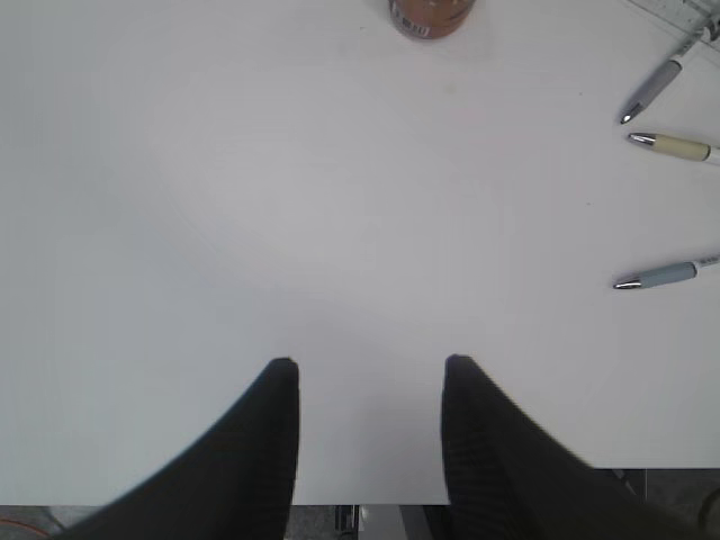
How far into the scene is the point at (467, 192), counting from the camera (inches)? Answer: Somewhere near 15.2 inches.
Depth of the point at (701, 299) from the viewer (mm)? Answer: 392 millimetres.
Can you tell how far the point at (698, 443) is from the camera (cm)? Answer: Roughly 39.1 centimetres.
